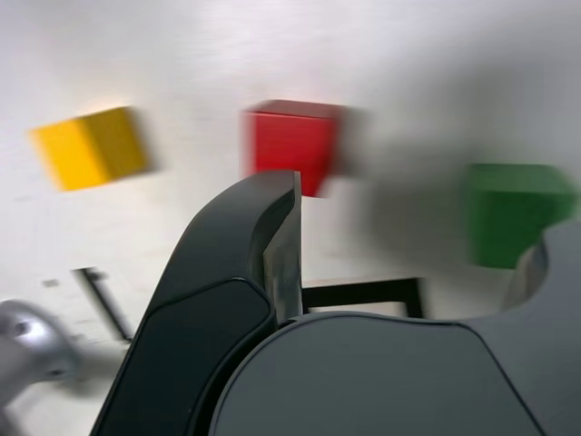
1. Would you say pixel (30, 309) or pixel (400, 105) is farther from the camera? Answer in a sentence.
Of pixel (30, 309) and pixel (400, 105), the camera is farther from pixel (30, 309).
2. closer to camera: pixel (95, 252) or pixel (54, 77)? Answer in a sentence.
Between pixel (95, 252) and pixel (54, 77), the one closer to the camera is pixel (54, 77).
3. depth of pixel (437, 104)
(in inches) Answer in a sentence.
From the look of it, pixel (437, 104) is 7.1 inches from the camera.
4. Length of the straight line joining pixel (437, 104) and pixel (400, 105)? (in inches) Answer in a sentence.
The distance separating pixel (437, 104) and pixel (400, 105) is roughly 0.7 inches.
5. At what distance from the camera does pixel (412, 225) appear? (in inches) Answer in a sentence.
The camera sees pixel (412, 225) at a depth of 8.4 inches.
6. In this picture, how far from the camera is pixel (370, 289)? (in inches) Answer in a sentence.
The picture puts pixel (370, 289) at a depth of 9.5 inches.
